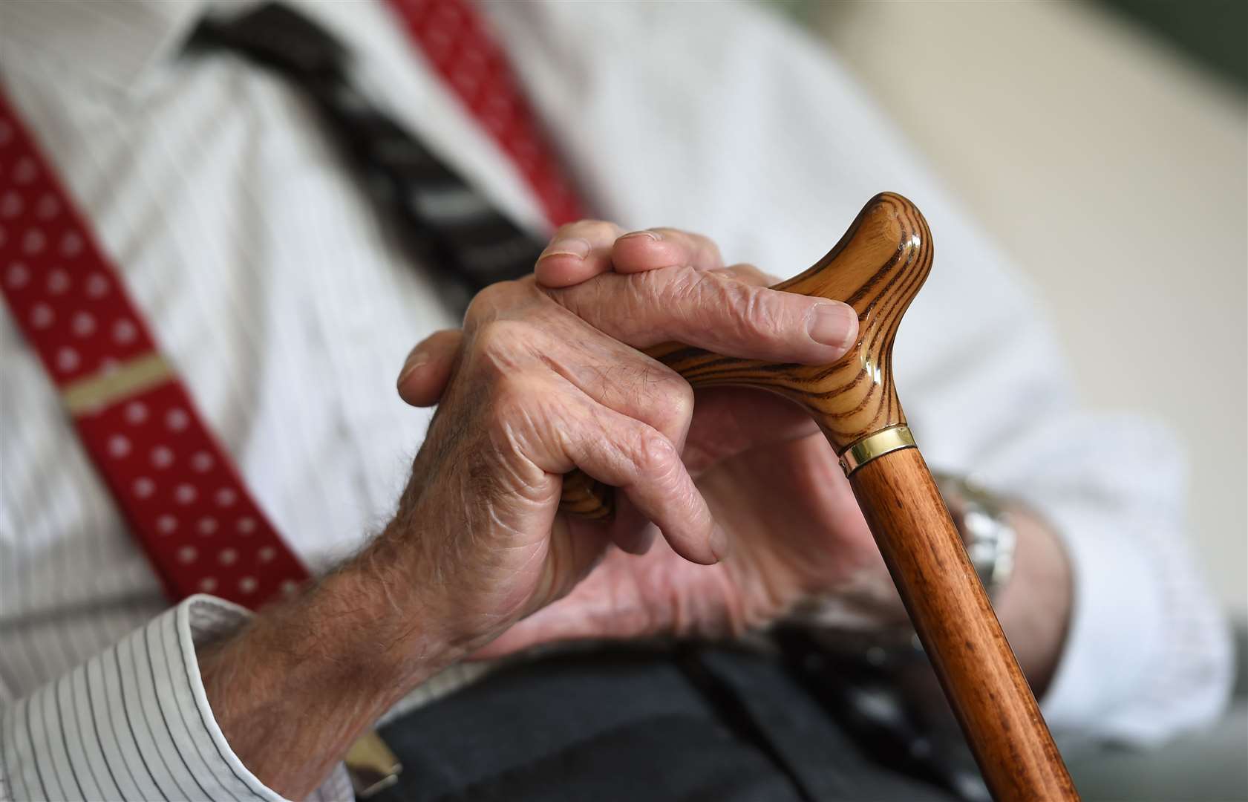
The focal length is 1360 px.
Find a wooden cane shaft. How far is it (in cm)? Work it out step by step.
Pixel: (960, 629)
Opposite edges: (877, 459), (1040, 798)
Size in pixels = sqrt((1040 - 877)^2 + (798 - 459)^2) = 376 px
Physical size: about 9.6 cm
Depth = focal length * physical size / size in pixels = 1360 * 9.6 / 376 = 34.7 cm
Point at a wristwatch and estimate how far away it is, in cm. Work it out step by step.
Pixel: (981, 529)
Opposite edges: (951, 474), (1006, 581)
Size in pixels = sqrt((1006 - 951)^2 + (581 - 474)^2) = 120 px
Physical size: about 4.8 cm
Depth = focal length * physical size / size in pixels = 1360 * 4.8 / 120 = 54.4 cm
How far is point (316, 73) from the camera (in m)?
0.582
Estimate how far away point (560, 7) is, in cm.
70.0
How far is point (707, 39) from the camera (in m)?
0.746
